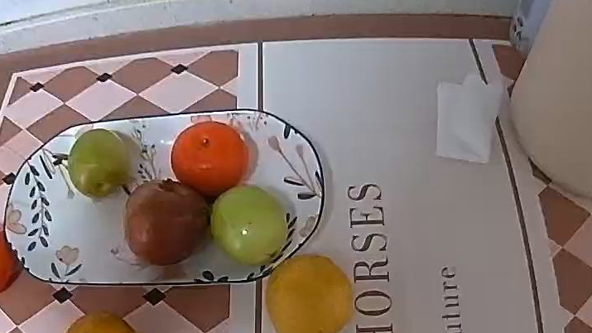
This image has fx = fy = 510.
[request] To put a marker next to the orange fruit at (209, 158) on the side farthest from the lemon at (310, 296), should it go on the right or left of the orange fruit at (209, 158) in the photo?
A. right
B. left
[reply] B
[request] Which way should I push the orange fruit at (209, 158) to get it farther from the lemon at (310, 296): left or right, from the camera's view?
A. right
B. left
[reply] B
